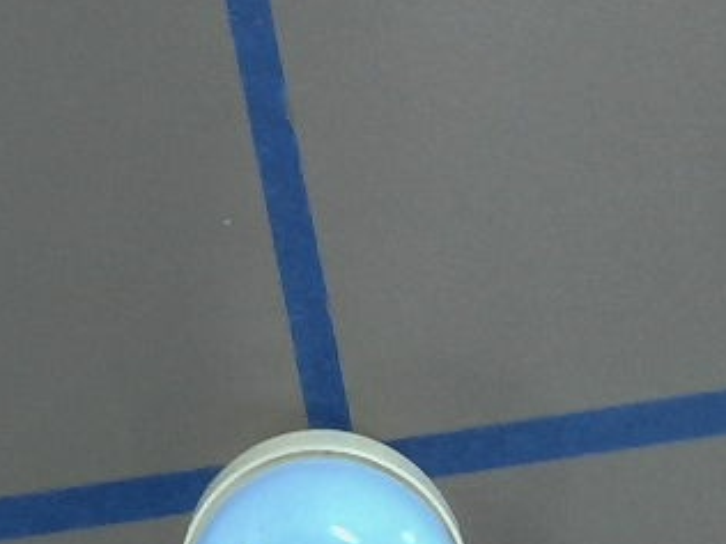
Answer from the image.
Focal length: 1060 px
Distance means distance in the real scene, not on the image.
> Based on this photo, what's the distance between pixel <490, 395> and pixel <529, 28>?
roughly 0.084 meters
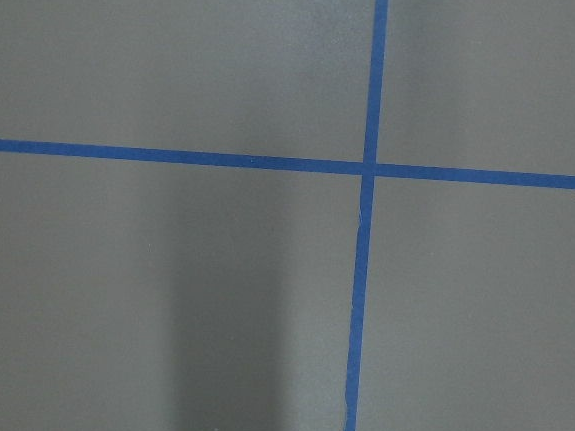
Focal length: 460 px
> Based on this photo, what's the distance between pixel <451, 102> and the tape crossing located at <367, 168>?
roughly 0.084 meters
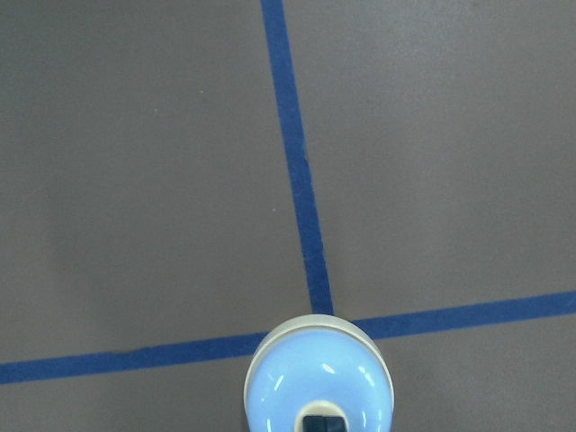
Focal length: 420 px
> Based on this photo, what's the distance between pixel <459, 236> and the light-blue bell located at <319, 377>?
roughly 0.089 meters
